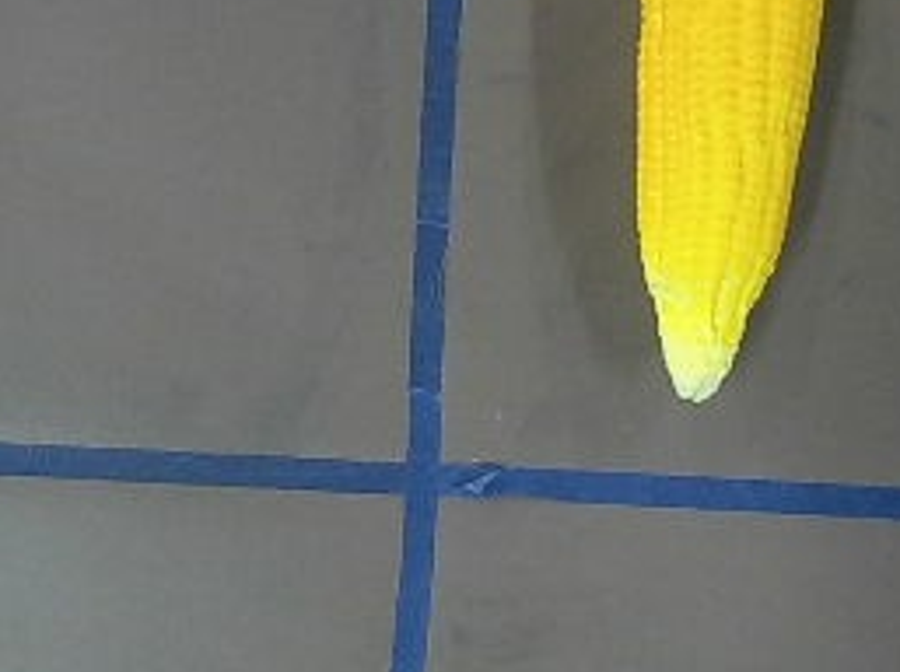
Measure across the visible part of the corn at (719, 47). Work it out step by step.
Actual size ≈ 4.9 cm
Edge pixels: (638, 43), (820, 54)
Size in the image = √((820 − 638)² + (54 − 43)²) = 182 px
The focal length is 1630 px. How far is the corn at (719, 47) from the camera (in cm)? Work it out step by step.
Distance from the camera = focal length × actual size ÷ size in the image = 1630 × 4.9 ÷ 182 = 43.9 cm
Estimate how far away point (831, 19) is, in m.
0.478
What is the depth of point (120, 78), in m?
0.477
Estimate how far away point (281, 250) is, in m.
0.483
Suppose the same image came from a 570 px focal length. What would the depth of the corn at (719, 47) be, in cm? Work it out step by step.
Distance from the camera = focal length × actual size ÷ size in the image = 570 × 4.9 ÷ 182 = 15.3 cm
